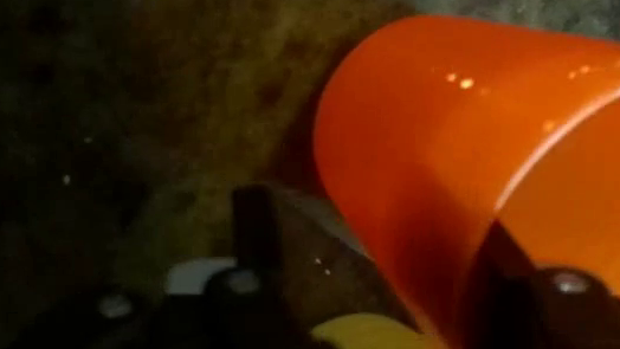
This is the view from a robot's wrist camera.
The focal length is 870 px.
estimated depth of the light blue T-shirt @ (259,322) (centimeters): no light blue T-shirt in view
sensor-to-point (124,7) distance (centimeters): 18.8
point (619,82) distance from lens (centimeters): 15.6
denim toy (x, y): denim toy not visible
